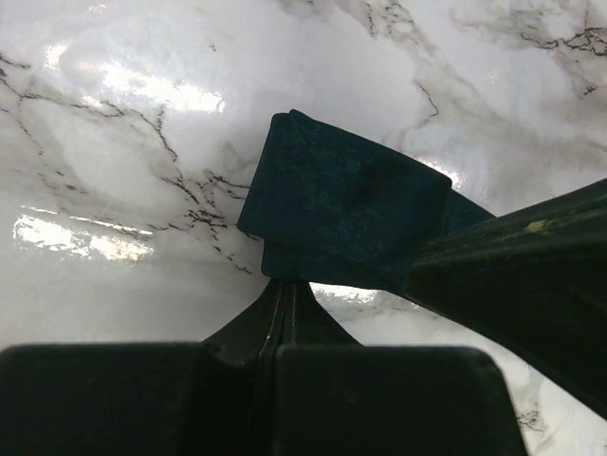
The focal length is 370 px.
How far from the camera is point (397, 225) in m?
0.124

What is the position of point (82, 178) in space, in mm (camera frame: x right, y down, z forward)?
(-76, -19, 125)

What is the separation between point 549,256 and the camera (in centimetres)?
6.9

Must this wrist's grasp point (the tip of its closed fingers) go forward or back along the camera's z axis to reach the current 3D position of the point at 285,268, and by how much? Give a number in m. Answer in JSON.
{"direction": "back", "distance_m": 0.024}

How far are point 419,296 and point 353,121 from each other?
7.9 centimetres

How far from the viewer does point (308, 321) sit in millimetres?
92

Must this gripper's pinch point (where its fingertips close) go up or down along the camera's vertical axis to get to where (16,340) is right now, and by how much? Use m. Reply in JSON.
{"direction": "down", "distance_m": 0.020}

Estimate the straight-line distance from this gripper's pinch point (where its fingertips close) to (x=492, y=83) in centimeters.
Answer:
12.1

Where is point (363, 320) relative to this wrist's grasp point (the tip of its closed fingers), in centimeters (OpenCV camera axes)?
(3.3, 2.1, 1.9)

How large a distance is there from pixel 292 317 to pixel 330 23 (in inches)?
4.24

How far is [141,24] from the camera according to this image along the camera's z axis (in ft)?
0.394

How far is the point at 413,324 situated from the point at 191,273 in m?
0.105

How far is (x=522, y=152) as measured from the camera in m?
0.172

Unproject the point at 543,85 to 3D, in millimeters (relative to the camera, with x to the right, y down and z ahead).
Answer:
(108, -66, 167)

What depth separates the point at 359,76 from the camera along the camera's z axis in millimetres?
143

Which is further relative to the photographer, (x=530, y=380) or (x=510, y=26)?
(x=530, y=380)

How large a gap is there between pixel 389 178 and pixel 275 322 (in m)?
0.061

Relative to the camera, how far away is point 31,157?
12.0 cm

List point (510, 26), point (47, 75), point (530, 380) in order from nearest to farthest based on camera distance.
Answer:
point (47, 75) → point (510, 26) → point (530, 380)

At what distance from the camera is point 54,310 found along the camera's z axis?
0.434 ft

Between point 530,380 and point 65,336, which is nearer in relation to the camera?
point 65,336

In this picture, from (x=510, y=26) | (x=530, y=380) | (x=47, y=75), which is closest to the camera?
(x=47, y=75)

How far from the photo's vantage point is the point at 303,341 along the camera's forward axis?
79 millimetres

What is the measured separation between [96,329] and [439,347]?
140mm

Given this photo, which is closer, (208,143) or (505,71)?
(208,143)

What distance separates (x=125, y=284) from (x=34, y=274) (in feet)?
0.097

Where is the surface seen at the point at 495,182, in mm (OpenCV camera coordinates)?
(88, -23, 171)
